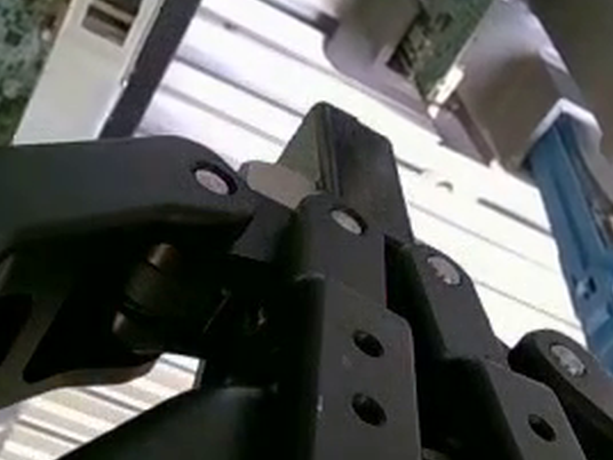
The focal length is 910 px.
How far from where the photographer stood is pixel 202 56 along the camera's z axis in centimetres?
37.7

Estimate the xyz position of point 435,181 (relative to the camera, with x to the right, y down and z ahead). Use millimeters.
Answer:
(59, -22, 411)

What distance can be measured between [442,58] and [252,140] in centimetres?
12.6

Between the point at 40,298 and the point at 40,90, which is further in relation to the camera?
the point at 40,90

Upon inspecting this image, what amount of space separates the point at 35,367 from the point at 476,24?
0.707 ft

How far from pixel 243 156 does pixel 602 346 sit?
194mm

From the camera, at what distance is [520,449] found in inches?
3.42

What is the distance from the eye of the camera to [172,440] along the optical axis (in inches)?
3.09

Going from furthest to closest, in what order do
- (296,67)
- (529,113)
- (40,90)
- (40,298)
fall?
(296,67)
(529,113)
(40,90)
(40,298)

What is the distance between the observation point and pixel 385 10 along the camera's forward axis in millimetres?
344

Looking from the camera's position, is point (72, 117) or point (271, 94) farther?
point (271, 94)

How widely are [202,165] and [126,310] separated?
0.068 feet

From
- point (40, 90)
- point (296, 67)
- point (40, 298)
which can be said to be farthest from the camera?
point (296, 67)

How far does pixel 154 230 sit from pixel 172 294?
0.033 feet

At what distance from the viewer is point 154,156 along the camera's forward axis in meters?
0.109

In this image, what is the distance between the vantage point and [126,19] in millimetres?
190

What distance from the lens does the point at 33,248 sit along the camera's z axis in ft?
0.287

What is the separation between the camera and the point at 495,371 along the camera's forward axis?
9.9 centimetres

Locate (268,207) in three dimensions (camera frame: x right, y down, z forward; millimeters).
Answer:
(-5, -3, 121)

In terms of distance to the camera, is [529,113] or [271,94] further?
[271,94]

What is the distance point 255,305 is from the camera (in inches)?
4.31

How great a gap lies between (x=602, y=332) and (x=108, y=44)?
0.163m

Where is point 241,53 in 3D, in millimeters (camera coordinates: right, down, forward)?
(-27, -74, 376)
